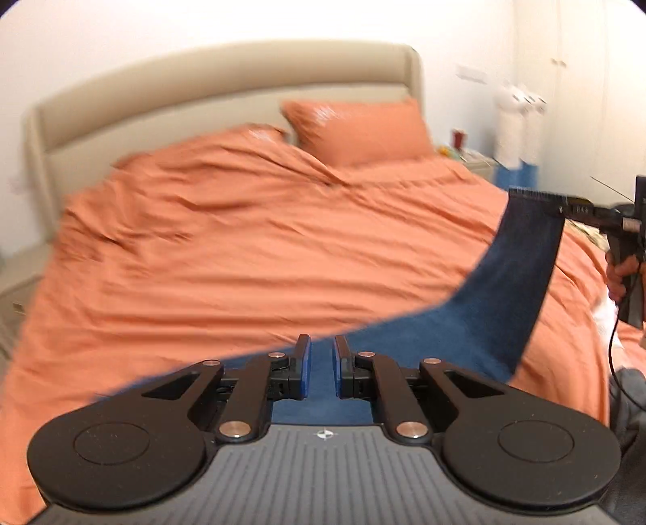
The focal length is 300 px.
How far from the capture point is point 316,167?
1.011 meters

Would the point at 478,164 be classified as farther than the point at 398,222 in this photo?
Yes

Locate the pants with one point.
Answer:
(505, 291)

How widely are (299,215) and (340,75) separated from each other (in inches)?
34.12

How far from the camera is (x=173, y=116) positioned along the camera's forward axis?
39.59 inches

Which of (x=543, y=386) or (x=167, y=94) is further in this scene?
(x=167, y=94)

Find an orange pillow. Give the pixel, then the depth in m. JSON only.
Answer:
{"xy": [359, 129], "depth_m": 1.149}

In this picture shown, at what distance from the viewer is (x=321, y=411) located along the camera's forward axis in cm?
41.3

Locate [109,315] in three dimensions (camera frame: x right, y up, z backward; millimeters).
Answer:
(-470, -102, -531)

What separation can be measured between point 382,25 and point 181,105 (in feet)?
3.694

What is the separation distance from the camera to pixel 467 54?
58.93 inches

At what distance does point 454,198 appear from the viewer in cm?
97.0

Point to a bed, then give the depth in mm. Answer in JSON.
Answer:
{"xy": [226, 259], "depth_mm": 711}

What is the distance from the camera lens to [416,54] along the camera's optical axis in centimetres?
128.7

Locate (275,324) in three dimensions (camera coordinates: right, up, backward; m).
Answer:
(-0.089, -0.102, -0.544)

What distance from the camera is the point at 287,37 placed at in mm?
1081

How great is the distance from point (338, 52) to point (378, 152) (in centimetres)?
56.6

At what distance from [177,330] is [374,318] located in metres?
0.373

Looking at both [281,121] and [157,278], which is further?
[281,121]

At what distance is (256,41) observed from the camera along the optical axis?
0.994 metres
